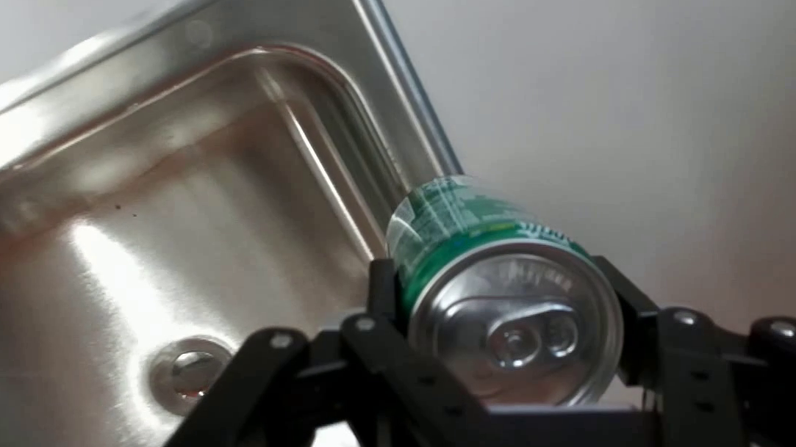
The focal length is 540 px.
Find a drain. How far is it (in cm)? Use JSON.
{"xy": [187, 366], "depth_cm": 30.8}
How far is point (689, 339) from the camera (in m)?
0.117
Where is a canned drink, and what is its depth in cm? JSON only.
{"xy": [511, 306], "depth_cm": 14.0}
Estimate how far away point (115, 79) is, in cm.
25.6
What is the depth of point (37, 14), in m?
0.253
